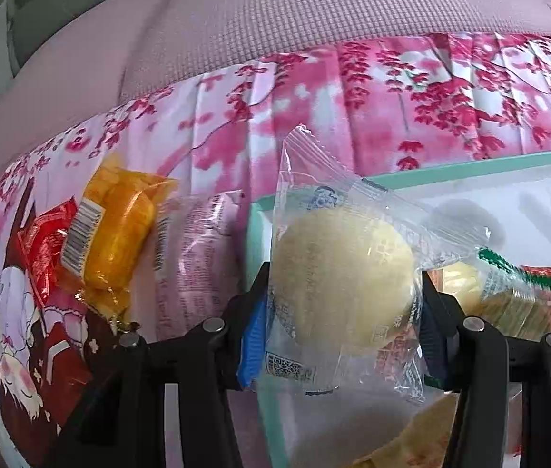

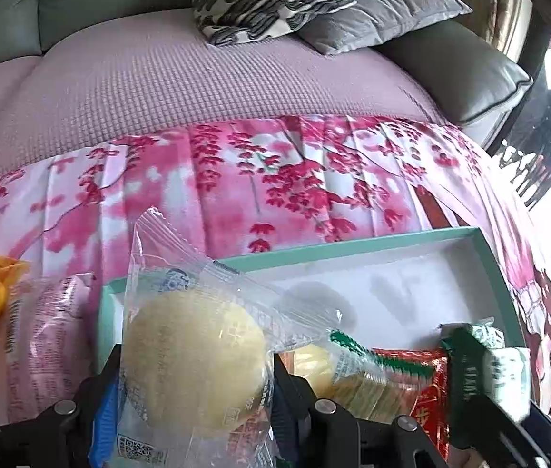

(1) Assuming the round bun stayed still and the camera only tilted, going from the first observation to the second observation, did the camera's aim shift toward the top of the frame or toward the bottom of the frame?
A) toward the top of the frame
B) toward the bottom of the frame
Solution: A) toward the top of the frame
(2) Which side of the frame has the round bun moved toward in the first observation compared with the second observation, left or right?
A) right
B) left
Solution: A) right
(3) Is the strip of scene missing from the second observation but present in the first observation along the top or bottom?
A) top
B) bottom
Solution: B) bottom
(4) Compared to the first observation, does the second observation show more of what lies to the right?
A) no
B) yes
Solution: B) yes
